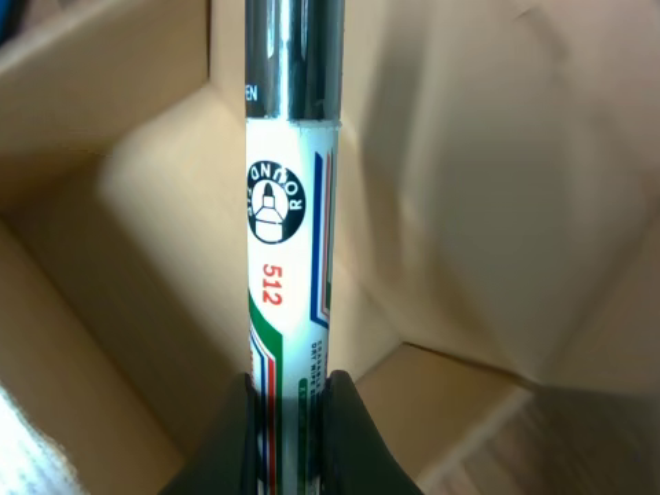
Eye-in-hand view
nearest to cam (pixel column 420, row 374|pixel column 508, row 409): Pixel column 508, row 409.
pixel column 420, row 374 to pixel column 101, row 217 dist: 17.6 centimetres.
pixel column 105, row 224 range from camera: 22.0 centimetres.
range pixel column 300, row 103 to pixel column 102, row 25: 11.7 centimetres.
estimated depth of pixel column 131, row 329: 22.0 centimetres.
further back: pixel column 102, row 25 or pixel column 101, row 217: Pixel column 101, row 217.
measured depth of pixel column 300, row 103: 6.6 centimetres.
